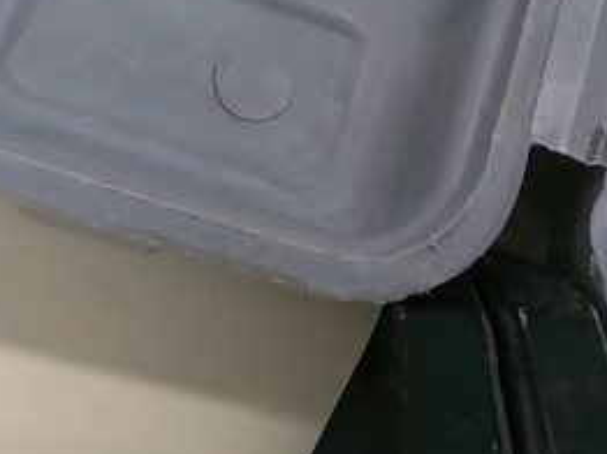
**Determine whether pixel (506, 177) is positioned at a distance of less than 20 centimetres from the camera. Yes or no?**
Yes

**Range to pixel (114, 431)?**
10.1 centimetres

**Checking: how far is pixel (422, 163) from pixel (114, 431)?**
4.4 centimetres

**Guess how far pixel (422, 163) is from the lens.**
8.8 centimetres

**distance camera pixel (12, 369)**
10.1 centimetres

**Could you estimate how far pixel (119, 360) is from the camera?**
10.1 centimetres

